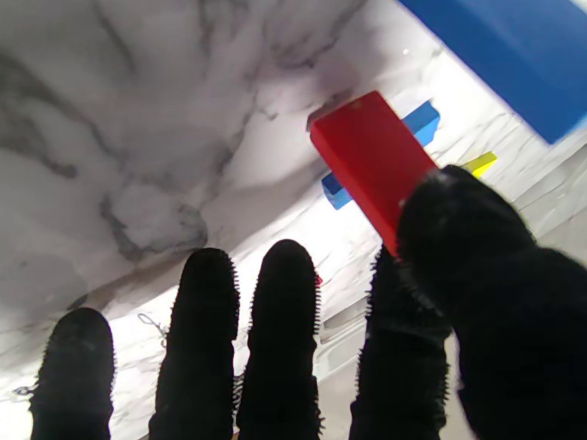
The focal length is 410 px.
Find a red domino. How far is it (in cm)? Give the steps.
Pixel: (373, 158)
Edge pixels: (345, 189), (417, 138)
Span in the image = √((417 - 345)² + (189 - 138)²) = 88 px
True span ≈ 2.3 cm
Depth = focal length × true span / span in the image = 410 × 2.3 / 88 = 10.7 cm
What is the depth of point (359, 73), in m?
0.100
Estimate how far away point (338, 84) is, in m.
0.099
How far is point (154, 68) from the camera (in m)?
0.063
